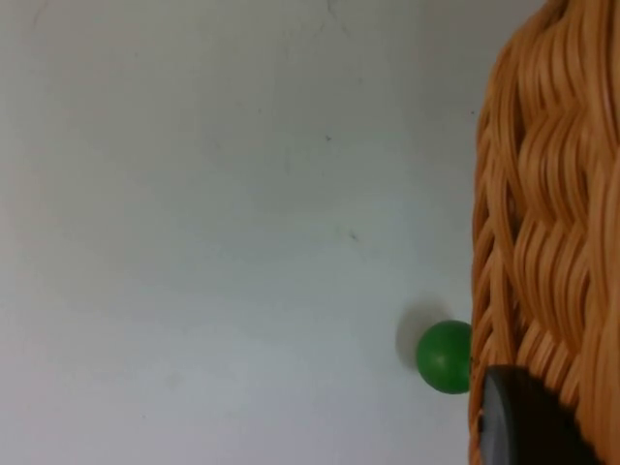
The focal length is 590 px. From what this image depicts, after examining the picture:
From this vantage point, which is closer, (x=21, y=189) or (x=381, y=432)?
(x=21, y=189)

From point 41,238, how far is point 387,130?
0.198 metres

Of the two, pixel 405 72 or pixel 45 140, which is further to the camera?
pixel 405 72

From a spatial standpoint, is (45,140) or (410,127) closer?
(45,140)

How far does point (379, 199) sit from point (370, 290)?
0.056 m

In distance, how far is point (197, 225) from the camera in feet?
1.027

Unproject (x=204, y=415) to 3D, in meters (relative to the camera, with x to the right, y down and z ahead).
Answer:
(-0.059, 0.093, 0.324)

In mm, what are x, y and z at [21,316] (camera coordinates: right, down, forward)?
(-137, 34, 281)

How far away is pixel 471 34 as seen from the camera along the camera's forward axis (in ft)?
1.229

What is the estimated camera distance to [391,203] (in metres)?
0.362

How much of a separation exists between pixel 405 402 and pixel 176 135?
216mm

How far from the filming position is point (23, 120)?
0.275 m

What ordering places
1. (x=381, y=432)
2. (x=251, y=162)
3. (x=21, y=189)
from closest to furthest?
(x=21, y=189), (x=251, y=162), (x=381, y=432)

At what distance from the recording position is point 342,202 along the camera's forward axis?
34.8 centimetres

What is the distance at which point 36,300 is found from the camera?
0.283m

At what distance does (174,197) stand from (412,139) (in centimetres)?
14.9

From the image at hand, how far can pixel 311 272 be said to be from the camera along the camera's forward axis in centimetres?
34.4

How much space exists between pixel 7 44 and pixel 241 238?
0.467 ft

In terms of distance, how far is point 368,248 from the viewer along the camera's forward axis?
0.358 m

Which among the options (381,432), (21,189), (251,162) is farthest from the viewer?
(381,432)

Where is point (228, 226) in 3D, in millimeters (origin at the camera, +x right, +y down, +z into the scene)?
(-46, -9, 320)

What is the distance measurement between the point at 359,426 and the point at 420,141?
7.07 inches

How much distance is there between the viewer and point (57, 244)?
28.5 cm
